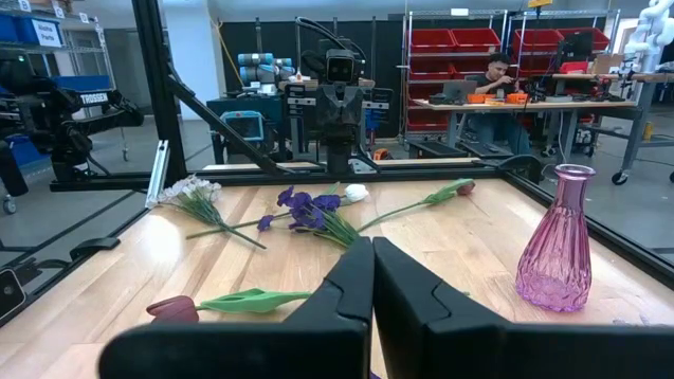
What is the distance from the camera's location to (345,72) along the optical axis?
0.57 meters

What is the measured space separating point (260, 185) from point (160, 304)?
1.457 ft

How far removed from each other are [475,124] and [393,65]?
5.710 feet

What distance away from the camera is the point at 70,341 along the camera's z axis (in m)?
0.33

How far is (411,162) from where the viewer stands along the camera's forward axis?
2.869 ft

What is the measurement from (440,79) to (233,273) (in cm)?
459.7

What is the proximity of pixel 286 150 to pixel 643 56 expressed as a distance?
10.007 feet

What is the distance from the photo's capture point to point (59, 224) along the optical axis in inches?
109.89

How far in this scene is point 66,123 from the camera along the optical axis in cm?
72.8

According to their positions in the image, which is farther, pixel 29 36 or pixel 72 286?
pixel 29 36

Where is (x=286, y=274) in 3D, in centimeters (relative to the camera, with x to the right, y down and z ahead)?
(-6.3, 10.7, 43.0)

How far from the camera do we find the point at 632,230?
2.27 metres

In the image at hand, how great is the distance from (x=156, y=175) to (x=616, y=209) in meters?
3.16

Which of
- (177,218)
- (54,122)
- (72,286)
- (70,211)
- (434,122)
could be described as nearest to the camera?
(72,286)

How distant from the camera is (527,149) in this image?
3.34 metres

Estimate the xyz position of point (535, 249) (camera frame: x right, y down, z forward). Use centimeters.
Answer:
(21.0, 6.3, 35.9)

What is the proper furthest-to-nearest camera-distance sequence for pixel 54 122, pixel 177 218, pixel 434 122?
1. pixel 434 122
2. pixel 54 122
3. pixel 177 218

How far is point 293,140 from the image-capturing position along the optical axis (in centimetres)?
292.7

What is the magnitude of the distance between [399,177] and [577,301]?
45.6cm

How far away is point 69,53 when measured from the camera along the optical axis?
3.75m

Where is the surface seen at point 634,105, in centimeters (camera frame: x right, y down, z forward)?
(258.4, -73.1, 294.7)

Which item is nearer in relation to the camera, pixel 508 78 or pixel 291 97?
pixel 291 97

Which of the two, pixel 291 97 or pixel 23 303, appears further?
pixel 291 97
